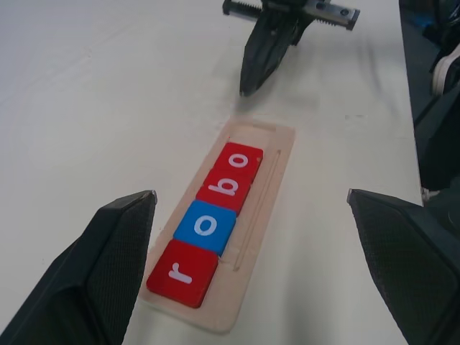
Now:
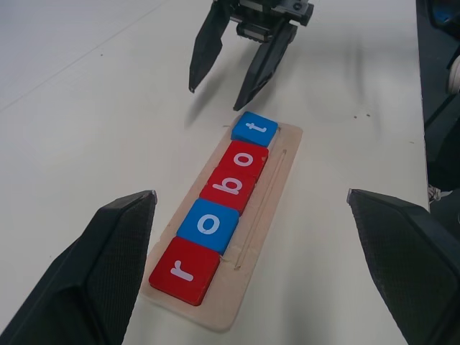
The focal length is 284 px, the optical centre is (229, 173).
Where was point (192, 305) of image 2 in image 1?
[192, 308]
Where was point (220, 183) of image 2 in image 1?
[216, 184]
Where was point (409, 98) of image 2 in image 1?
[398, 98]
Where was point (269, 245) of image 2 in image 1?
[267, 245]
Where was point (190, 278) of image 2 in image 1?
[189, 280]
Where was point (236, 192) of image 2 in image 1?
[233, 193]
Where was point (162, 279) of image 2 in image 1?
[160, 283]
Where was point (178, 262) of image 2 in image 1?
[176, 265]
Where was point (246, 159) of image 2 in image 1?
[241, 160]
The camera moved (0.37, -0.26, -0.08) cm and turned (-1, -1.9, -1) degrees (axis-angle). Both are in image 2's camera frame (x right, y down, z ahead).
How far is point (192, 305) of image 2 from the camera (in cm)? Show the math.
In image 1: (192, 308)
Lens distortion: small
With the camera's turn undone = (192, 308) rotated by (1, 1.9, 1) degrees = (200, 301)
Shift in x = 200 − 192 = 8 px, too small to triangulate
Depth by eye ≈ 15.0 cm
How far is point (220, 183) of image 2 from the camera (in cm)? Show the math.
In image 1: (216, 184)
Lens distortion: small
With the camera's turn undone = (216, 184) rotated by (1, 1.9, 1) degrees = (225, 179)
Shift in x = 225 − 220 = 5 px, too small to triangulate
Depth by eye ≈ 19.8 cm
